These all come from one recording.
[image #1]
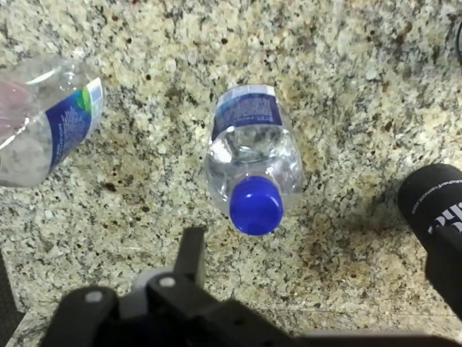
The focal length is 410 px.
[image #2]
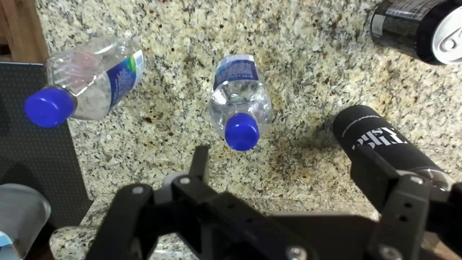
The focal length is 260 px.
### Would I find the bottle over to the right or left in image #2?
left

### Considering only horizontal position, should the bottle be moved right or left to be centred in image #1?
right

